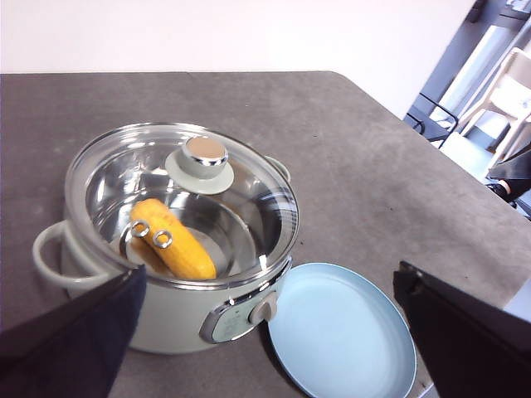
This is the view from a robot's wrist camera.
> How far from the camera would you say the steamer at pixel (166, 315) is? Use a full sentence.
The estimated depth of the steamer at pixel (166, 315) from the camera is 10 centimeters.
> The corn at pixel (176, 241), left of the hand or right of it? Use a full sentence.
Relative to my fingers, the corn at pixel (176, 241) is on my left.
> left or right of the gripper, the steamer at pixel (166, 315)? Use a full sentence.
To line up with the steamer at pixel (166, 315), the gripper must shift left.
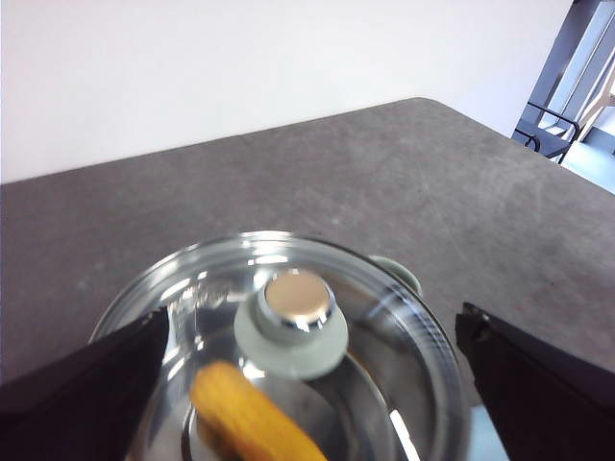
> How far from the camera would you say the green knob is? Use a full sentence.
The estimated depth of the green knob from the camera is 25 centimeters.
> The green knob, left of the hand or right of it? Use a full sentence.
Relative to my fingers, the green knob is on my left.
